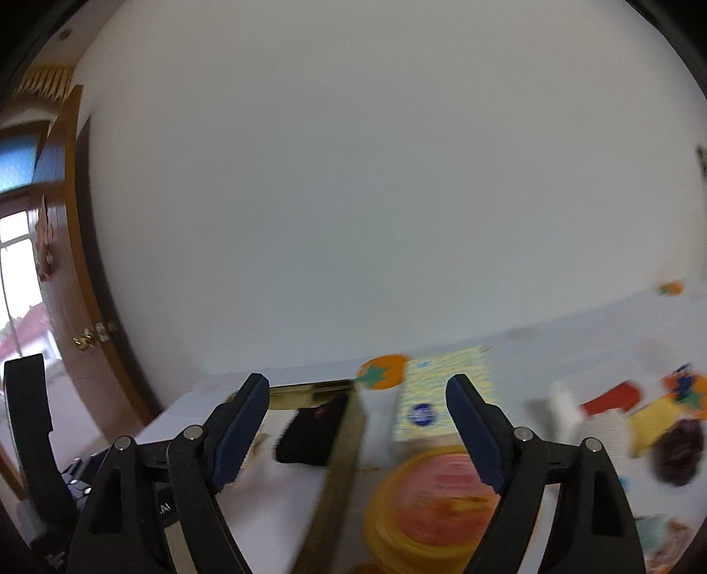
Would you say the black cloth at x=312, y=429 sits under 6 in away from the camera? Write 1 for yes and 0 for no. 0
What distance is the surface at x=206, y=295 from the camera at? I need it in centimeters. It's 51.1 cm away.
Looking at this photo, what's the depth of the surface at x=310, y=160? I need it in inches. I'd say 14.7 in.
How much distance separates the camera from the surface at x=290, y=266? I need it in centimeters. Somewhere near 44.4 cm.
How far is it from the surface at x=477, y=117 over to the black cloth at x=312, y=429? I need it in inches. They're about 18.1 in apart.
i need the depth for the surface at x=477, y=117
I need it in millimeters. 292 mm.
